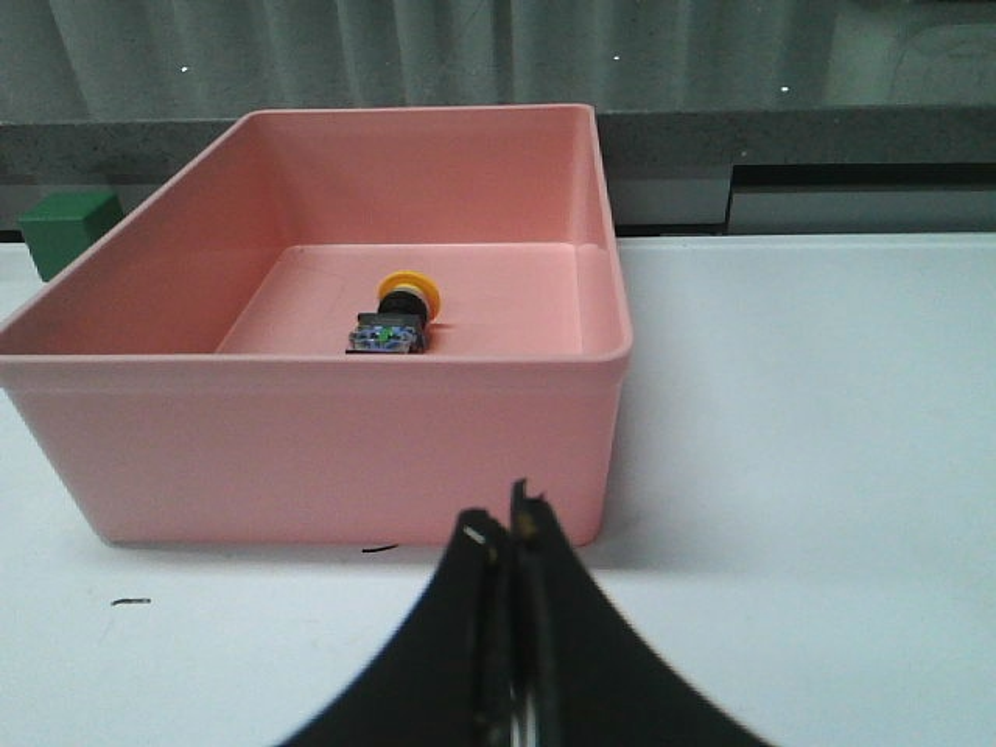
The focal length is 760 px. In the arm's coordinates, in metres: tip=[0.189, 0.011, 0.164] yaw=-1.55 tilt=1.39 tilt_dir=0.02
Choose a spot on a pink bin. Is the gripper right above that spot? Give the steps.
Pink bin: pixel (310, 420)
Spot straight below the gripper: below the picture
Gap right in the picture ~ -0.075 m
Gap up in the picture ~ 0.147 m
Picture right, in the arm's axes = (cos(yaw), sin(yaw)) = (cos(-1.55), sin(-1.55)) = (0.021, -1.000)
Picture up, in the arm's axes = (-sin(yaw), cos(yaw)) = (1.000, 0.021)
Move = gap right * picture right + gap up * picture up = -0.075 * (0.021, -1.000) + 0.147 * (1.000, 0.021) = (0.145, 0.078) m
Target = tip + move = (0.189, 0.011) + (0.145, 0.078) = (0.334, 0.089) m
Distance to move = sqrt(0.145**2 + 0.078**2) = 0.165 m
Lined up (within 0.02 m)? 0.165 >= 0.02, so no
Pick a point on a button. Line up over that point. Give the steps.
Button: pixel (394, 316)
Spot straight below the gripper: below the picture
Gap right in the picture ~ -0.064 m
Gap up in the picture ~ 0.290 m
Picture right, in the arm's axes = (cos(yaw), sin(yaw)) = (cos(-1.55), sin(-1.55)) = (0.021, -1.000)
Picture up, in the arm's axes = (-sin(yaw), cos(yaw)) = (1.000, 0.021)
Move = gap right * picture right + gap up * picture up = -0.064 * (0.021, -1.000) + 0.290 * (1.000, 0.021) = (0.289, 0.070) m
Target = tip + move = (0.189, 0.011) + (0.289, 0.070) = (0.478, 0.081) m
Distance to move = sqrt(0.289**2 + 0.070**2) = 0.297 m
Lined up before moving (within 0.02 m)? 0.297 >= 0.02, so no
